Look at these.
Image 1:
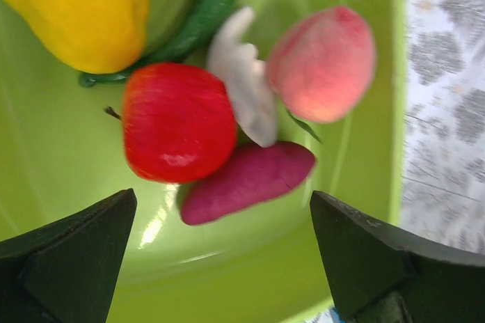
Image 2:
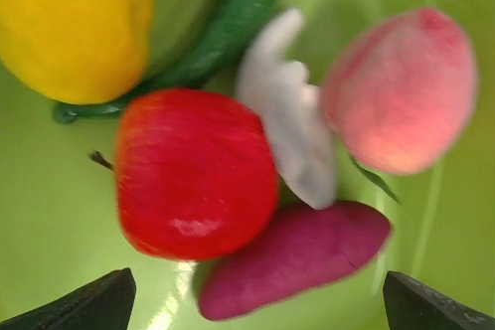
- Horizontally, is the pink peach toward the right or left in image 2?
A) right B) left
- A)
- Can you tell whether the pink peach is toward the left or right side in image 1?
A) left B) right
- B)
